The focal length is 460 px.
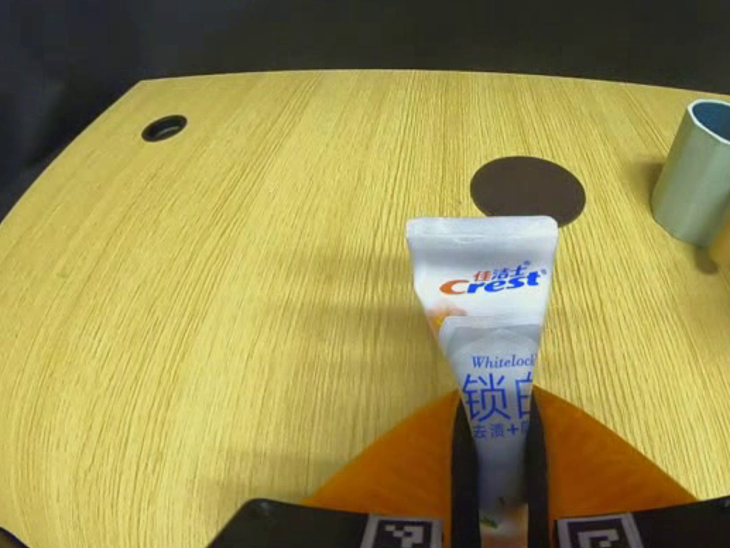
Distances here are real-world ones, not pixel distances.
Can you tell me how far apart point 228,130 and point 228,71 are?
152mm

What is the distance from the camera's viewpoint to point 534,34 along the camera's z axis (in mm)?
413

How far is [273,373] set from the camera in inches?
11.05

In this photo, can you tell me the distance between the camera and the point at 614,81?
440 millimetres

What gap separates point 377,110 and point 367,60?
9.8 centimetres

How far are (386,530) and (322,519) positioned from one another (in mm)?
13

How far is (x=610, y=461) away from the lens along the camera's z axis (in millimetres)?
91

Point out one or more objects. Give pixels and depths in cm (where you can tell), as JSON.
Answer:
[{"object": "toothpaste", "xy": [486, 305], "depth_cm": 12.5}, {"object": "dark round coaster", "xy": [527, 191]}, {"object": "desktop", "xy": [185, 305], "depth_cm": 31.9}, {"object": "cup", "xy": [715, 170], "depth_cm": 24.3}]

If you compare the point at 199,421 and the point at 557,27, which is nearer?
the point at 199,421

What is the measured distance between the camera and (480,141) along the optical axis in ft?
1.334

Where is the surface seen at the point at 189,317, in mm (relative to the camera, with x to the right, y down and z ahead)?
(-129, 39, 312)

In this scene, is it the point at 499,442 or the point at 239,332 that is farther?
the point at 239,332

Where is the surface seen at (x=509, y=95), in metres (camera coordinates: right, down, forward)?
(0.156, -0.229, 0.453)

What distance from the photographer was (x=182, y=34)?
1.587 ft

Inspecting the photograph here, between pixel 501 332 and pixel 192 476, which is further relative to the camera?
pixel 192 476

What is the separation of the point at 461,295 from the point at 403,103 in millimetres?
400

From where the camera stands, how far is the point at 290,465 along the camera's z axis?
0.793 feet

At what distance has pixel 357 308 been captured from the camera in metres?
0.305
